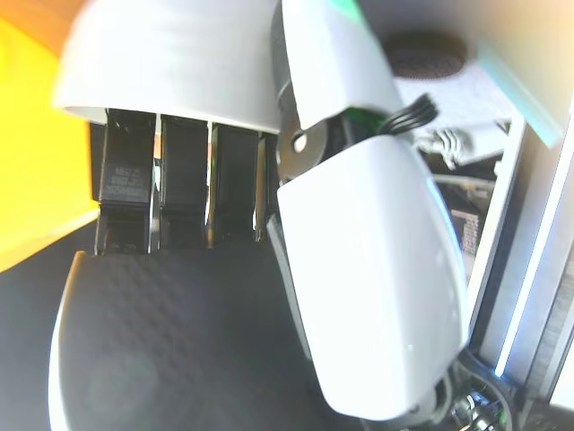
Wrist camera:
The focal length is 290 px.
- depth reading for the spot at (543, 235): 383 millimetres
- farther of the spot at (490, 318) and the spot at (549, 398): The spot at (490, 318)
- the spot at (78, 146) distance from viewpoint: 235 millimetres
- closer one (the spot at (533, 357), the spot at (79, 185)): The spot at (79, 185)
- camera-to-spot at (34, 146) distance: 182 millimetres
